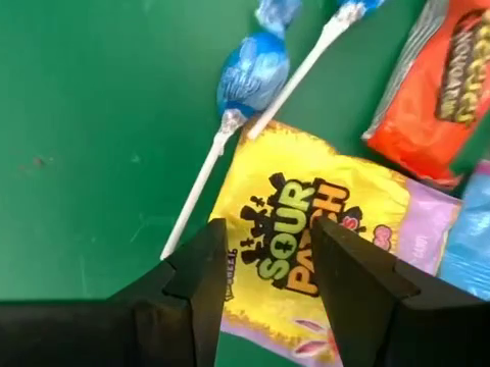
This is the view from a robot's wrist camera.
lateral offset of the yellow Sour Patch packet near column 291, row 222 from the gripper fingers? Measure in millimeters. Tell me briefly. Approximately 7 mm to the right.
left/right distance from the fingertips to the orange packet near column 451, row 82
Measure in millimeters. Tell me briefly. Maybe 54 mm to the right.
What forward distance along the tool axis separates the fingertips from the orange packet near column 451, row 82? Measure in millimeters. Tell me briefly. Still 7 mm.
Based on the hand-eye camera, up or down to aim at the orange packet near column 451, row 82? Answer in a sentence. Shift up.
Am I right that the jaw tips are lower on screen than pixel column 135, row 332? No.
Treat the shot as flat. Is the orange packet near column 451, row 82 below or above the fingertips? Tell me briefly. The orange packet near column 451, row 82 appears above the fingertips in the shot.
